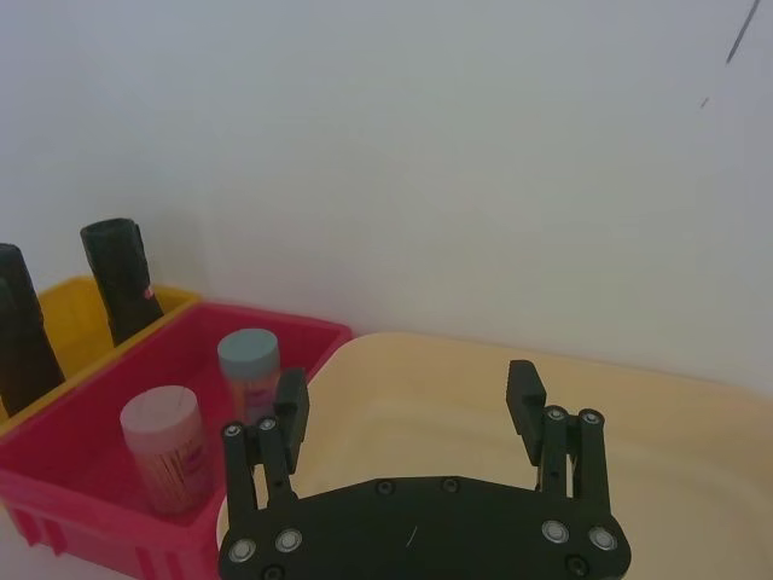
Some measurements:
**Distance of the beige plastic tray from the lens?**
approximately 369 millimetres

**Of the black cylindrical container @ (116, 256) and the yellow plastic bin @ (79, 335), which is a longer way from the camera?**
the yellow plastic bin

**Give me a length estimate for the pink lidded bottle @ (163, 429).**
approximately 90 millimetres

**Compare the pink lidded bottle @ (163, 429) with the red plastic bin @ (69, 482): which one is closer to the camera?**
the pink lidded bottle

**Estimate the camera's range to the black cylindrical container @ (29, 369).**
approximately 379 millimetres

